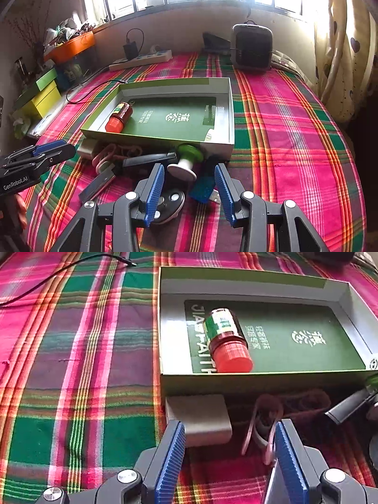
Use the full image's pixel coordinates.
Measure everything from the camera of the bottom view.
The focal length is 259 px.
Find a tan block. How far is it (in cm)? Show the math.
Pixel: (201, 417)
Opposite edges: (196, 395), (201, 446)
Span in the image = √((201 - 196)² + (446 - 395)²) = 51 px
Physical span ≈ 3.4 cm
Depth = focal length × physical span / span in the image = 259 × 3.4 / 51 = 17.3 cm
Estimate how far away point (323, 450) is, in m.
0.182
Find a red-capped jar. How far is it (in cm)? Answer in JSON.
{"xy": [227, 342], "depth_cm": 20.4}
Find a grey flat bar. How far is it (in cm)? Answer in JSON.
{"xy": [277, 503], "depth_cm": 13.9}
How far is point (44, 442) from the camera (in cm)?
14.0
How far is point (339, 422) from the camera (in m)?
0.169
